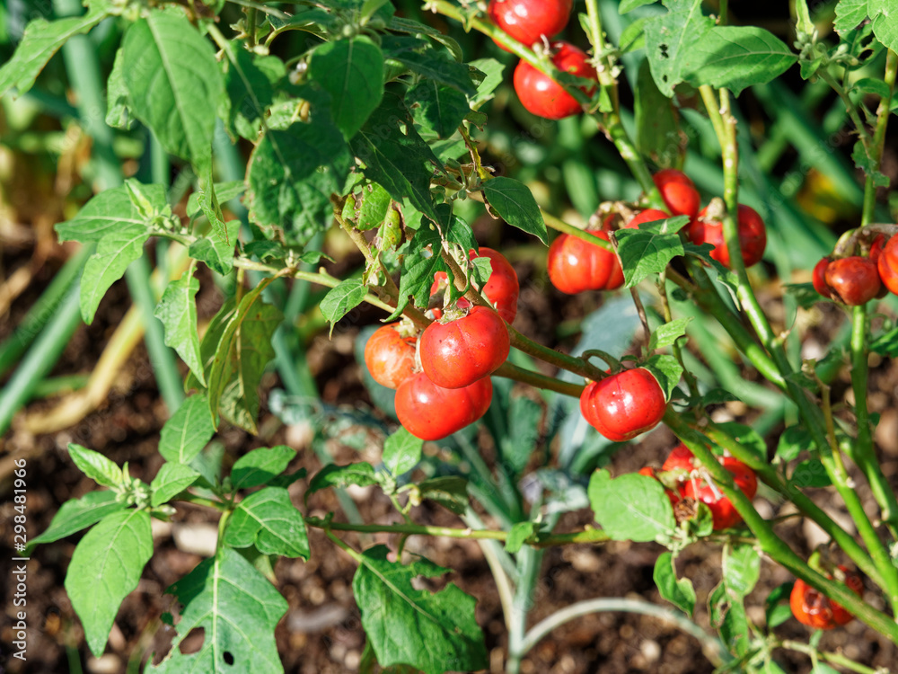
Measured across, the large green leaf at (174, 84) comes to 4.0 centimeters.
